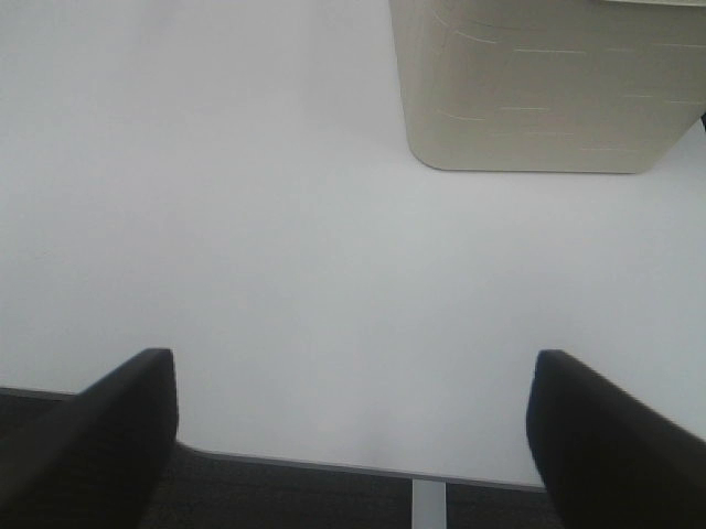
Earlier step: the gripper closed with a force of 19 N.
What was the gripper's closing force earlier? The gripper closed with a force of 19 N.
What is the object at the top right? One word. Bin
Compare the beige bin near column 545, row 95 with point column 27, row 109: which one is closer to the camera? The beige bin near column 545, row 95
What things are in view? A beige bin on a white table, two dark gripper fingers, and a dark floor with a grey table leg.
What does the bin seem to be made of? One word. Plastic
If you stretched a string from point column 259, row 172 straight to the beige bin near column 545, row 95, how long would it be? 22.1 centimetres
In terms of distance from the camera, does point column 670, row 315 exceed point column 40, row 38? No
